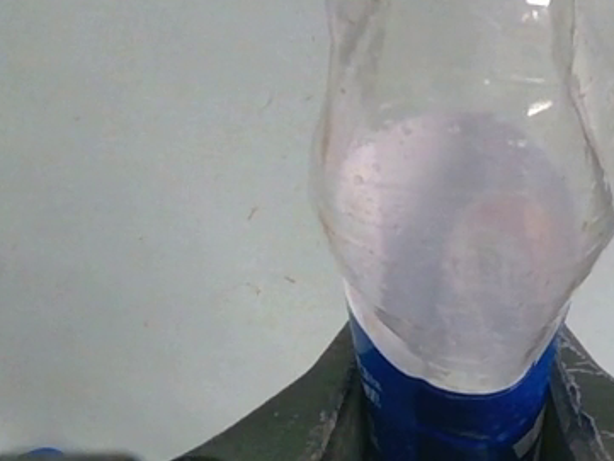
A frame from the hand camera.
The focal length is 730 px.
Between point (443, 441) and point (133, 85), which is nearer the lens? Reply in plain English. Point (443, 441).
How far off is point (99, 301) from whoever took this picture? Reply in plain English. About 38.9 cm.
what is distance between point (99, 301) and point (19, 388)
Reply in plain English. Around 5.9 cm.
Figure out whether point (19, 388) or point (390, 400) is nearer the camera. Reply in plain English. Point (390, 400) is nearer.
